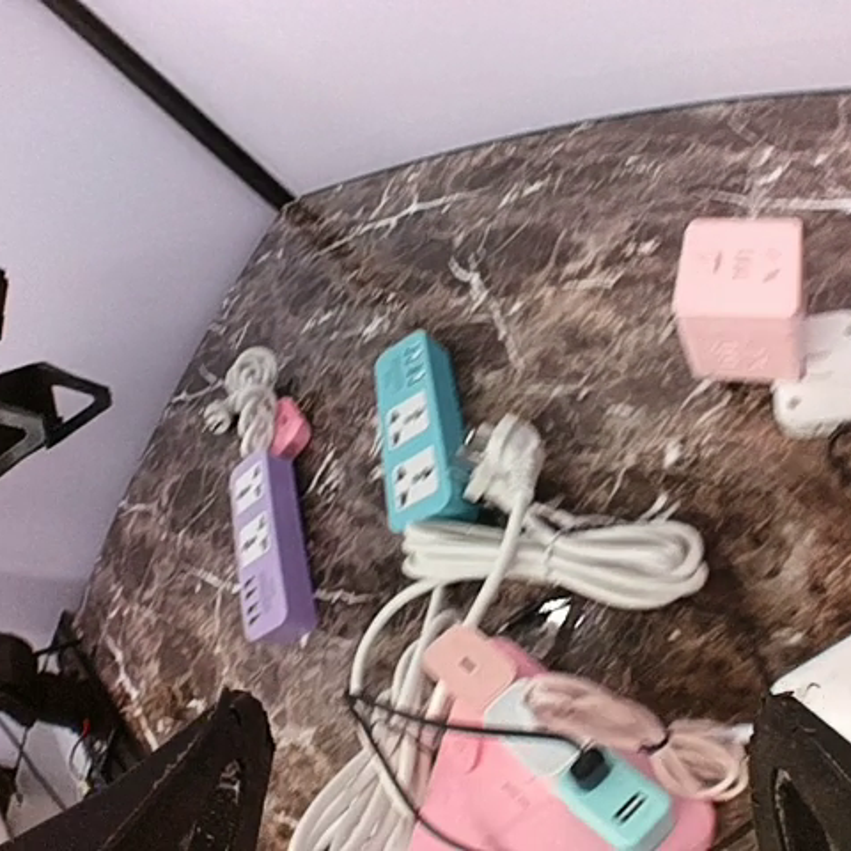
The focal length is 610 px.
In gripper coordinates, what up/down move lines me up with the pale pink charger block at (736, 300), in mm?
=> Shift 27 millimeters up.
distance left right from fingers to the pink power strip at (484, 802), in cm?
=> It's 1.2 centimeters to the left.
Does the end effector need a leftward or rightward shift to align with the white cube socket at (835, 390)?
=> My answer: right.
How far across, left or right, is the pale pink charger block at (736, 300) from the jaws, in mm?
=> That's 101 millimeters to the right.
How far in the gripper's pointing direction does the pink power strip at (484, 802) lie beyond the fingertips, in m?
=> That'd be 0.078 meters.
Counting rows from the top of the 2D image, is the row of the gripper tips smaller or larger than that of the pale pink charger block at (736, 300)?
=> The row number is larger for the gripper tips.
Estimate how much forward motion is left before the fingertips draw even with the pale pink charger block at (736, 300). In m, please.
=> Approximately 0.196 meters.
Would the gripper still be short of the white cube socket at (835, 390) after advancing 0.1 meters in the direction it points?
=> yes
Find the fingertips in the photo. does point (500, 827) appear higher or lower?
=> Point (500, 827) is lower in the photo.
